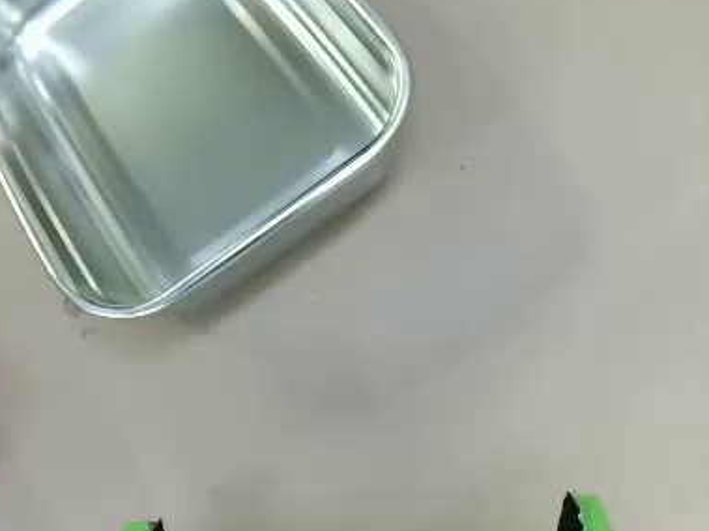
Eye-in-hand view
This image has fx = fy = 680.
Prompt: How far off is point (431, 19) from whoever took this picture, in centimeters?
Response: roughly 26.1 centimeters

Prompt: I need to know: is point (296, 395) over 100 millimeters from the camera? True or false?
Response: true

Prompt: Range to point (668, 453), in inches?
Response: roughly 8.7 inches

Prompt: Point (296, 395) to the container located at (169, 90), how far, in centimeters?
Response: roughly 13.2 centimeters

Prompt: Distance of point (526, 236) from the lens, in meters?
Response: roughly 0.241 meters

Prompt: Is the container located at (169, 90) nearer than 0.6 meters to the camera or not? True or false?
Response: true

